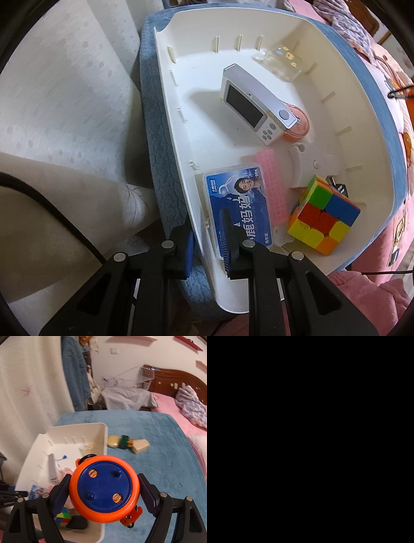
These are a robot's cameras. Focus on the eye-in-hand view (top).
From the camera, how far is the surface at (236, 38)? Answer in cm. 19.4 centimeters
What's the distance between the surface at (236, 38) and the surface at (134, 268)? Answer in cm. 31.4 centimeters
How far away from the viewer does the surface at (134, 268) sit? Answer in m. 0.058 meters
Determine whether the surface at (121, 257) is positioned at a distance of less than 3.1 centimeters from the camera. No
